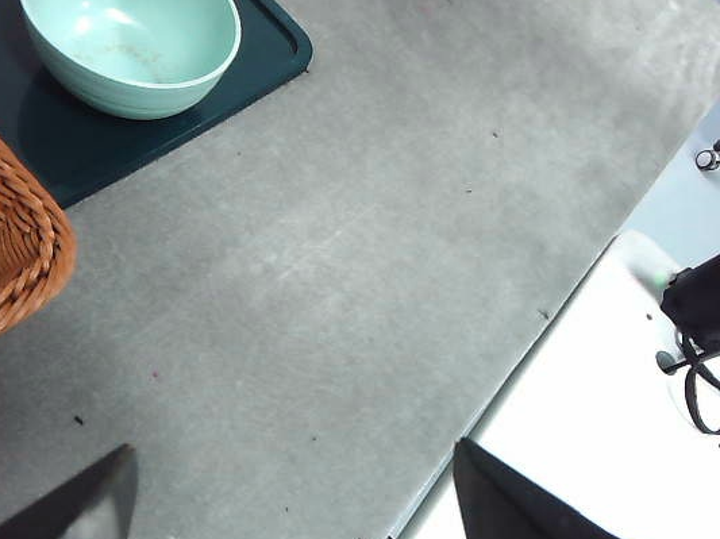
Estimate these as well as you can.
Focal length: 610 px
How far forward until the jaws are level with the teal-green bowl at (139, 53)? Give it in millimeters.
328 millimeters
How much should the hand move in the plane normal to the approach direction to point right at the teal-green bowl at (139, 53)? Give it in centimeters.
left: 10.4 centimeters, then up: 8.8 centimeters
